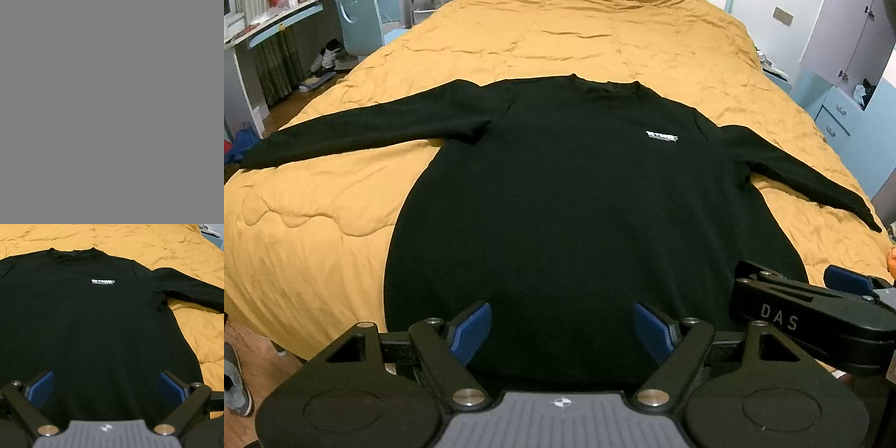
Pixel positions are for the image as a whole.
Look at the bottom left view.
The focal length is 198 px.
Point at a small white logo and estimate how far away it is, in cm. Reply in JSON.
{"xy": [103, 282], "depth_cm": 56.6}
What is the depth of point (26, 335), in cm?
37.9
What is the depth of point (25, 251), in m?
0.708
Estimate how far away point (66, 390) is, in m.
0.312
